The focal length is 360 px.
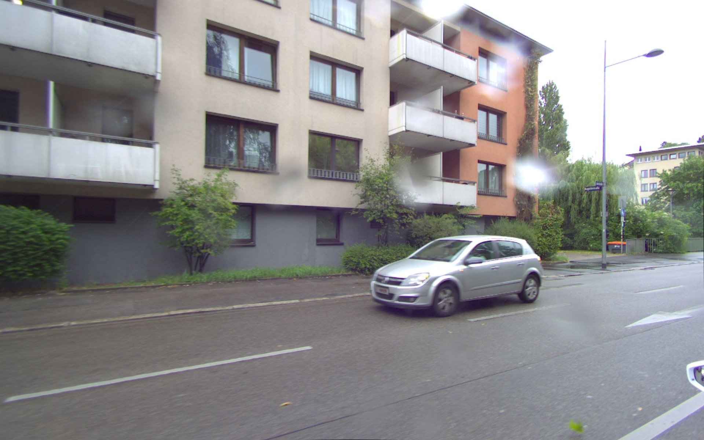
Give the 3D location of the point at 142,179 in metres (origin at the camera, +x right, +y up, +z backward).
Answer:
(-5.47, 1.08, -9.32)

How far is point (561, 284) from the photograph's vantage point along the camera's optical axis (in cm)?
1031

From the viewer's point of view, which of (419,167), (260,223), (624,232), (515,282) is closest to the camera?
(515,282)

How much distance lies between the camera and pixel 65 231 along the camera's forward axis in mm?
9468

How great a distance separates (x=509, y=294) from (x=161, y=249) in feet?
31.7

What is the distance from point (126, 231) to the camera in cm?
1024

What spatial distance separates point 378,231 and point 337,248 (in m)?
2.16

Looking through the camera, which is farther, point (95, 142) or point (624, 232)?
point (624, 232)

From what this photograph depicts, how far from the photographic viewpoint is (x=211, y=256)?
11.5 metres

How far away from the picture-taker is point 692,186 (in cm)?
5747

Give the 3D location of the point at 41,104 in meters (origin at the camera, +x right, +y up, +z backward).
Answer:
(-8.41, 3.04, -9.70)

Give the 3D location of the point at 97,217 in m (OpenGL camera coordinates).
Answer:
(-7.20, 0.12, -10.10)

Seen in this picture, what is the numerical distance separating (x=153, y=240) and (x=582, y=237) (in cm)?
2975

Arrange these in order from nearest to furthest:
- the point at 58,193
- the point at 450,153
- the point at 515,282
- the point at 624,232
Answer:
the point at 515,282
the point at 58,193
the point at 450,153
the point at 624,232

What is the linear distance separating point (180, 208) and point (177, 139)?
2.40 meters

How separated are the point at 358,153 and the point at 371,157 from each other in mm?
556

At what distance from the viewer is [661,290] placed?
30.3 feet

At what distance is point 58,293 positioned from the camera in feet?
26.5

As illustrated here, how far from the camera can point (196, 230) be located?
9863 mm

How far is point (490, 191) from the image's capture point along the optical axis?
62.7ft

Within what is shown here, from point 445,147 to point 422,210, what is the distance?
3519 mm

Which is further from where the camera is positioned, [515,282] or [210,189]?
[210,189]
